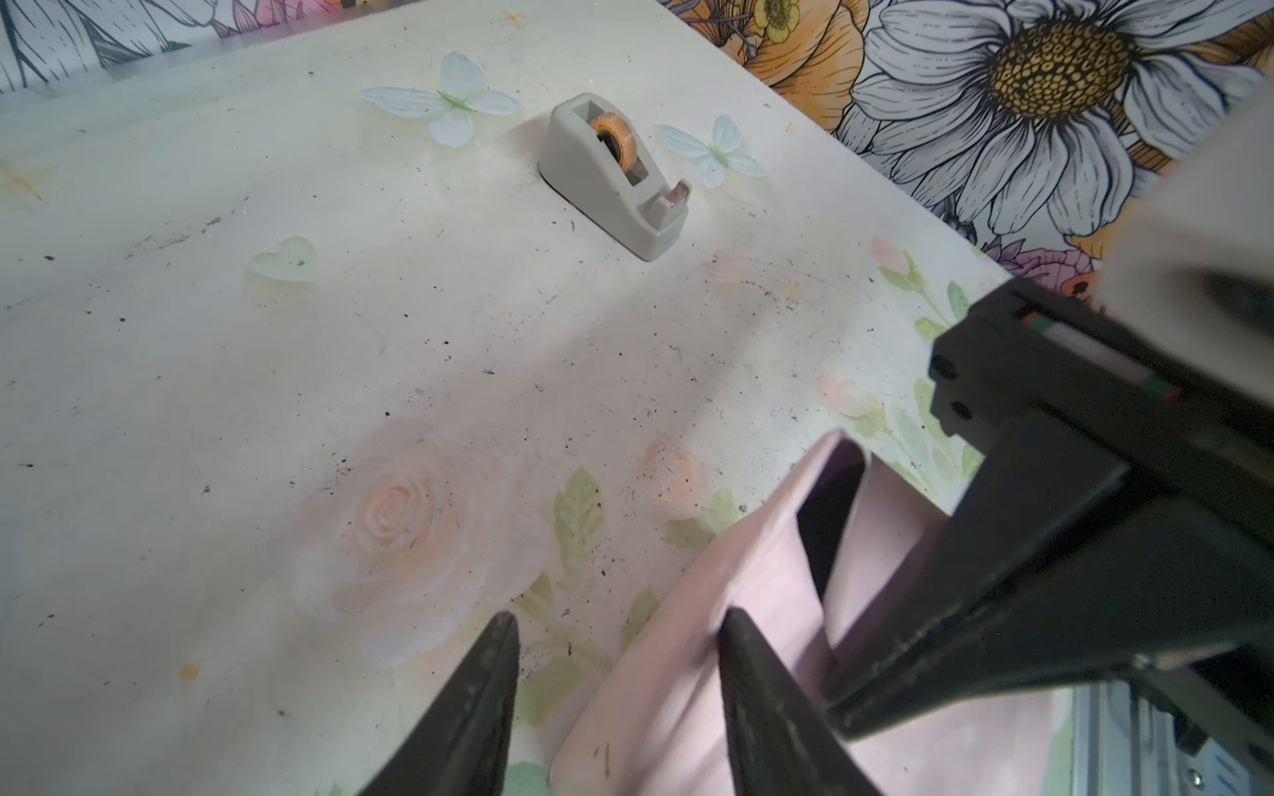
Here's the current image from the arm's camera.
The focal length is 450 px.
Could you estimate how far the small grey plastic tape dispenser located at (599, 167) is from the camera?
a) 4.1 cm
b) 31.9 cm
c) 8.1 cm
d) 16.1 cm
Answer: b)
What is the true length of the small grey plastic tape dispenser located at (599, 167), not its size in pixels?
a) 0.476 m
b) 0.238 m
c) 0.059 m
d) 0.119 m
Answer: d)
